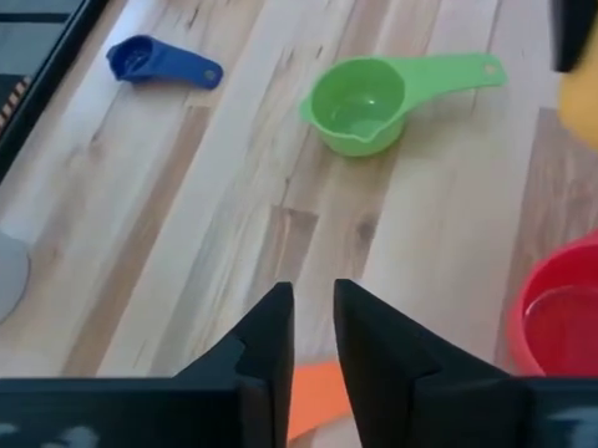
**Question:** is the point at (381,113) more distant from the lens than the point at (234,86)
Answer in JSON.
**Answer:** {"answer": false}

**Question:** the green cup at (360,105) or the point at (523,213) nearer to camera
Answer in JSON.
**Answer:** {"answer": "point at (523,213)"}

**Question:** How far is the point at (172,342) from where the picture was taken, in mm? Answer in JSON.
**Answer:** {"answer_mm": 297}

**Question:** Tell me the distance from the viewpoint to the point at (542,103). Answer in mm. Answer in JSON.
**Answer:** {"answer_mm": 300}

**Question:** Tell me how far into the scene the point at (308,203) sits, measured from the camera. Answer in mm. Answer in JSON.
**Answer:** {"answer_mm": 315}

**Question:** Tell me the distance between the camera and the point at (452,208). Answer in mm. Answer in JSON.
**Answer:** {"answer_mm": 286}

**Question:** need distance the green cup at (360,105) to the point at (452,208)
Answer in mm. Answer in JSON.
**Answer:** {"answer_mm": 110}

